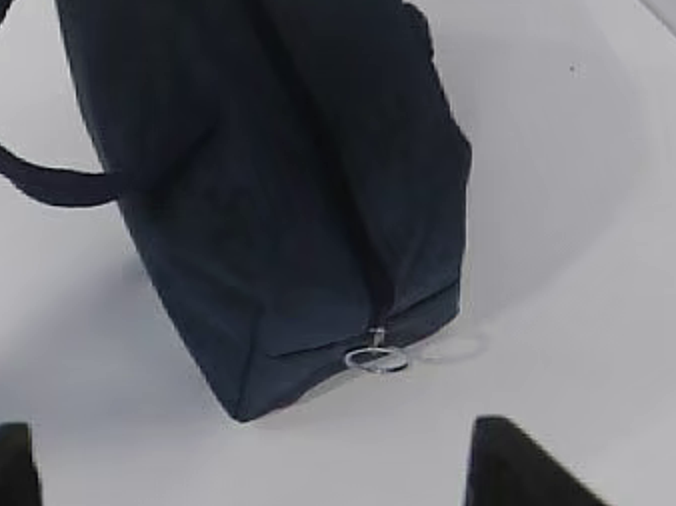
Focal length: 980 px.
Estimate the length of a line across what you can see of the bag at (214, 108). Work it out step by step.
Real span ≈ 17.0 cm
Opposite edges: (37, 197), (411, 10)
Span in the image = sqrt((411 - 37)^2 + (197 - 10)^2) = 418 px
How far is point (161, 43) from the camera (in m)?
0.363
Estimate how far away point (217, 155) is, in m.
0.356
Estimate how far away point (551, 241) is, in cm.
52.7
